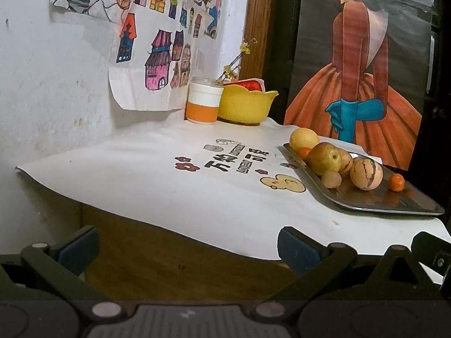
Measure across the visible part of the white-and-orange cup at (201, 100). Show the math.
Actual size ≈ 7.7 cm
Edge pixels: (187, 98), (219, 103)
Size in the image = √((219 - 187)² + (103 - 98)²) = 32 px
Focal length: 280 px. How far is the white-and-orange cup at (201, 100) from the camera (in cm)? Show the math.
Depth = focal length × actual size / size in the image = 280 × 7.7 / 32 = 67.4 cm
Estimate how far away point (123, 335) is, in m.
0.048
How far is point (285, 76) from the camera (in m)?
1.048
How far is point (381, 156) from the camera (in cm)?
96.4
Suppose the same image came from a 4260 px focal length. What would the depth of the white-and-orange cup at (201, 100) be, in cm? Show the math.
Depth = focal length × actual size / size in the image = 4260 × 7.7 / 32 = 1025.1 cm
